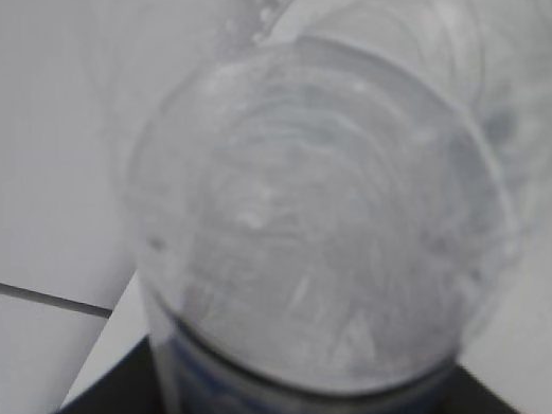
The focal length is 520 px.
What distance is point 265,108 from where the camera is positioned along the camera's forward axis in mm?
279

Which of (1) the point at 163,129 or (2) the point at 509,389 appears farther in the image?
(1) the point at 163,129

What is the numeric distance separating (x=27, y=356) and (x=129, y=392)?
0.336m

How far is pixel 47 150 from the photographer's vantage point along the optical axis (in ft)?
1.074

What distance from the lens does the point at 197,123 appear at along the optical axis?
27.6cm

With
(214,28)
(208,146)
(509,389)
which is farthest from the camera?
(214,28)

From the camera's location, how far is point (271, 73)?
0.968ft

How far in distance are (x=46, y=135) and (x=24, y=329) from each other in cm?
13.3

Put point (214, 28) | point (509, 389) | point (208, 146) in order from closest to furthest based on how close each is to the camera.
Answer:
point (509, 389)
point (208, 146)
point (214, 28)

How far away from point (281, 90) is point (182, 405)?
0.230m

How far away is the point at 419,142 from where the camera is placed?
287mm

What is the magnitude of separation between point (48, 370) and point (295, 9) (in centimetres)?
30.3

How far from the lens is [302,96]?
285 mm

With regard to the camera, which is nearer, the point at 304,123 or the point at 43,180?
the point at 304,123

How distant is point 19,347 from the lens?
14.17 inches

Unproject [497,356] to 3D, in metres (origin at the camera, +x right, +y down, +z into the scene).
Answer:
(0.092, 0.062, 0.221)

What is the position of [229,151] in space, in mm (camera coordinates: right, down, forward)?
(-23, -28, 261)

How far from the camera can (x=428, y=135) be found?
0.948 feet

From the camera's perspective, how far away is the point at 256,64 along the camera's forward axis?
30.1 cm

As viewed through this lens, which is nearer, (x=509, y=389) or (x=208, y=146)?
(x=509, y=389)

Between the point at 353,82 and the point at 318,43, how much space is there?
0.036 metres

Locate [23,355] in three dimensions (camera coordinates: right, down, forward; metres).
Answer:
(-0.171, 0.100, 0.364)

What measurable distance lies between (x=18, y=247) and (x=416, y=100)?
0.856 feet
